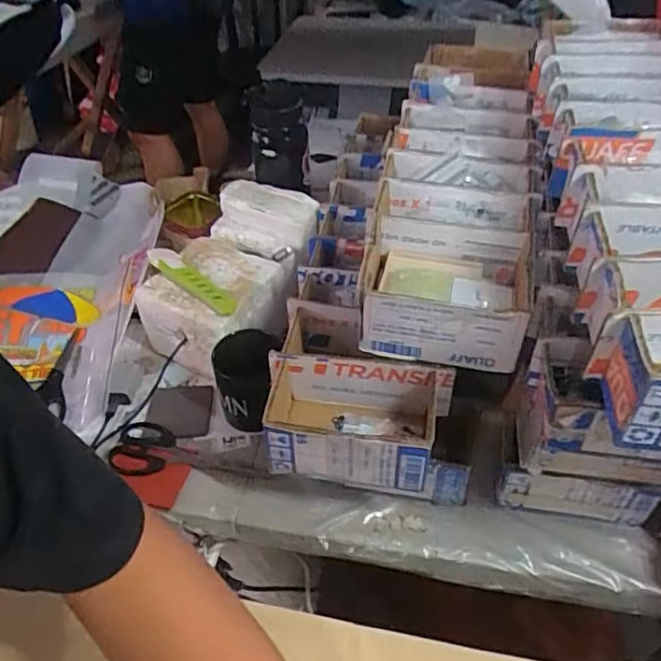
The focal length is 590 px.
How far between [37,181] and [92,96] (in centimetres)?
180.1

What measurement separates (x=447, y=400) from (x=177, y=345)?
14.21 inches

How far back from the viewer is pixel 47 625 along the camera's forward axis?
1.407ft

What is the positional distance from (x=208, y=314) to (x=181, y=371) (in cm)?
12.4

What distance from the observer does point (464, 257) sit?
63.5cm

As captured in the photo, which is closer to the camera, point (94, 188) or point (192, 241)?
point (192, 241)

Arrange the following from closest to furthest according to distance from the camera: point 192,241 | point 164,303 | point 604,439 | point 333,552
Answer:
point 604,439 < point 333,552 < point 164,303 < point 192,241

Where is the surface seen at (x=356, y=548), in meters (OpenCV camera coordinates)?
(0.027, 0.227, 0.615)

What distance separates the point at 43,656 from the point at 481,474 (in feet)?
1.559

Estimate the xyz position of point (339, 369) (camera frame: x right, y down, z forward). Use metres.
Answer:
(0.009, 0.039, 0.597)

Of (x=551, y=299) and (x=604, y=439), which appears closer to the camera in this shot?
(x=604, y=439)

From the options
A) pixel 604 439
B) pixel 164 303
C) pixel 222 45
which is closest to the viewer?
pixel 604 439

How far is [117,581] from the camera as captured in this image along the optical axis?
319mm

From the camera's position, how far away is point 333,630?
1.386 feet

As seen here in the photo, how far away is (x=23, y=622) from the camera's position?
434mm

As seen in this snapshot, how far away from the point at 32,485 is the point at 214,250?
558 mm

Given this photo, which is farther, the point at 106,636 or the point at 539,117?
the point at 539,117

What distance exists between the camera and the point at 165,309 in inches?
28.60

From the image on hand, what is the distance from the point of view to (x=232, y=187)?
884mm

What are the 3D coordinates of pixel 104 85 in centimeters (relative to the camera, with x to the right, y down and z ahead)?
(-95.5, -103.4, 249.0)

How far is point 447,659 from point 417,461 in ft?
0.532

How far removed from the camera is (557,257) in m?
0.575

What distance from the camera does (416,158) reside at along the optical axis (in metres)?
0.712
